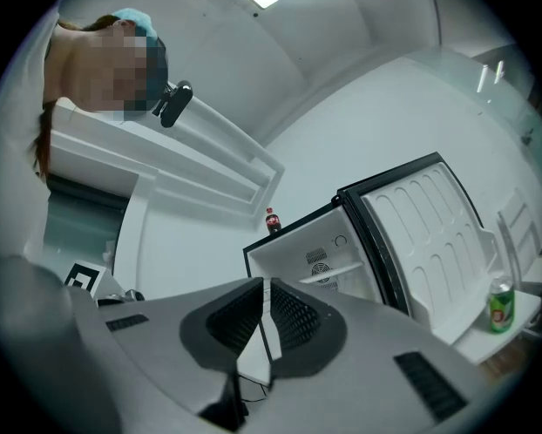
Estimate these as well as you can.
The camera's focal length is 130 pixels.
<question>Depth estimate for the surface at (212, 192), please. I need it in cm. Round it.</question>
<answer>110 cm</answer>
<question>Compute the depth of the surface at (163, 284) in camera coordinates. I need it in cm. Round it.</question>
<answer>54 cm</answer>
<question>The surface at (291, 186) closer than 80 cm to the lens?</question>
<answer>No</answer>
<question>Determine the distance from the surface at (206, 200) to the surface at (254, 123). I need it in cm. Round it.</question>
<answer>130 cm</answer>
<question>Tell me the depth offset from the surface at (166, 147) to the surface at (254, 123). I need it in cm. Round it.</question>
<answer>84 cm</answer>
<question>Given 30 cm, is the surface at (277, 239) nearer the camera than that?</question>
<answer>No</answer>
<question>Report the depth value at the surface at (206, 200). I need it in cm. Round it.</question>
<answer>103 cm</answer>
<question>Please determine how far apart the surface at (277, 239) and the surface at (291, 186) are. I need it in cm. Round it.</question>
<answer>76 cm</answer>
